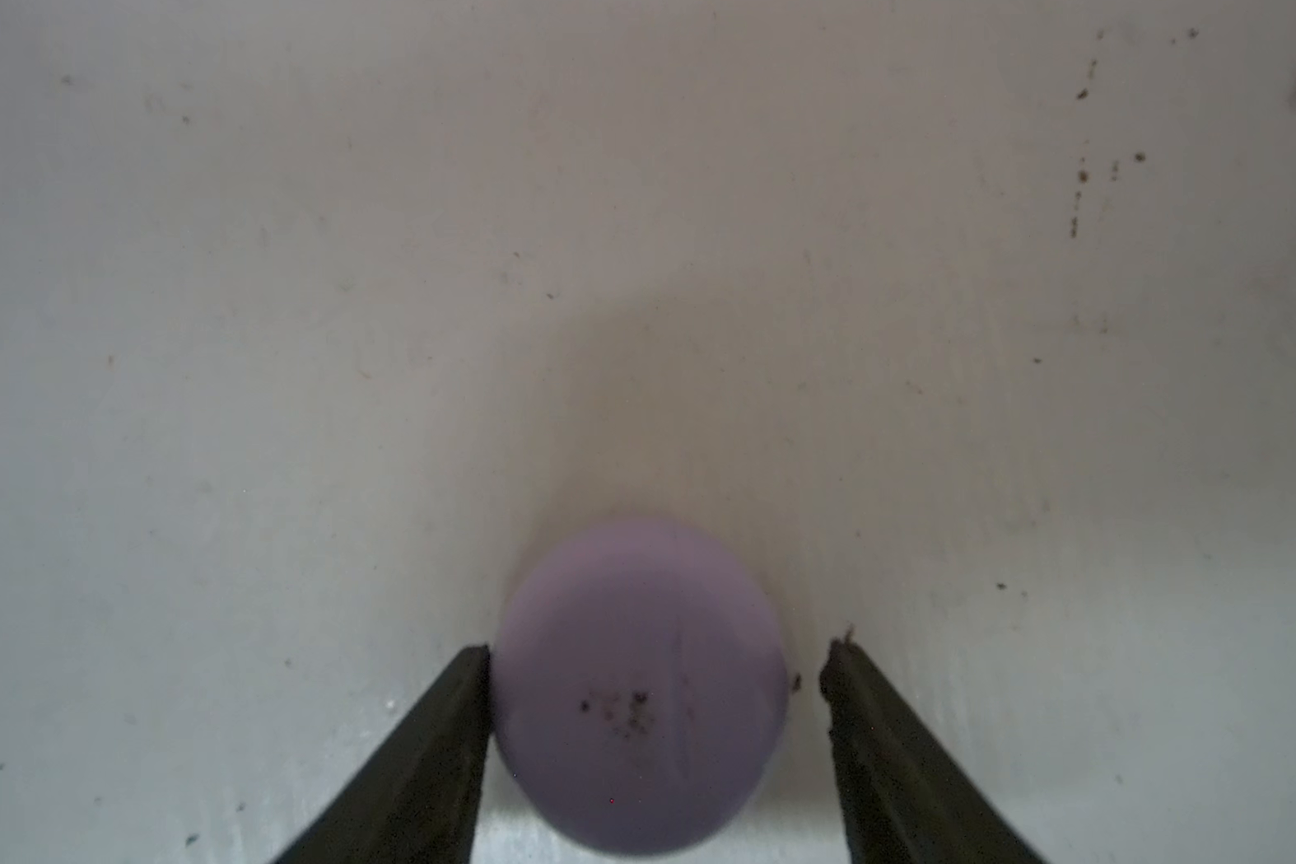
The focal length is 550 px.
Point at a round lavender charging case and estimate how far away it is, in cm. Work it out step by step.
Position in the image: (638, 652)
Edges: (492, 696), (787, 678)
Apparent size = sqrt((787 - 492)**2 + (696 - 678)**2) = 296 px
Physical size ~ 4.7 cm
Depth = focal length * physical size / apparent size = 550 * 4.7 / 296 = 8.7 cm
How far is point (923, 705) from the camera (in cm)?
10.6
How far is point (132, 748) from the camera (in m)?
0.099
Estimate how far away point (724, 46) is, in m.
0.111
